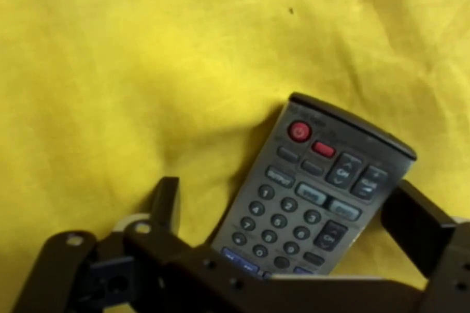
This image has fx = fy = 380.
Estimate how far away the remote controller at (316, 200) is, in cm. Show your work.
Real size ≈ 5.1 cm
Edge pixels: (252, 166), (364, 227)
Size in pixels = √((364 - 252)² + (227 - 166)²) = 128 px
Depth = focal length · real size / size in pixels = 380 · 5.1 / 128 = 15.1 cm
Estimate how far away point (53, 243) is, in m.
0.105
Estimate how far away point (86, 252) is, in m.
0.102
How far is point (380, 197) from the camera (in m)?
0.143
